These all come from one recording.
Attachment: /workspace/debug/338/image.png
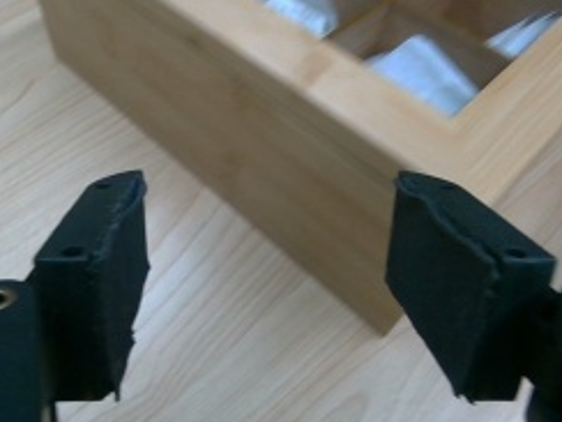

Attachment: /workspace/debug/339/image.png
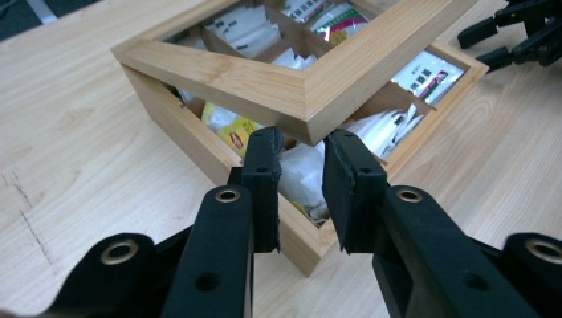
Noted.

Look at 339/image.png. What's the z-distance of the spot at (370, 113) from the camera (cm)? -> 26.5 cm.
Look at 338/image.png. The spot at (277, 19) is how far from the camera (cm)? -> 16.8 cm.
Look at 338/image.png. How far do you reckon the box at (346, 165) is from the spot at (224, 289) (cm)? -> 8.0 cm.
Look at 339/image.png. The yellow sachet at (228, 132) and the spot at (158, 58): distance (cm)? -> 7.1 cm.
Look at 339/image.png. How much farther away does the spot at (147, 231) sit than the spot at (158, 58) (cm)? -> 4.2 cm.
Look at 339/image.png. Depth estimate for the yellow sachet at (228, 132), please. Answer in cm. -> 22.0 cm.
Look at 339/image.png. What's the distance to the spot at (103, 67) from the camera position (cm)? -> 34.4 cm.
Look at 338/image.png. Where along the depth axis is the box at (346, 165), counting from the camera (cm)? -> 15.5 cm.
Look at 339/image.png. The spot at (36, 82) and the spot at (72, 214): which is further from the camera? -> The spot at (36, 82).
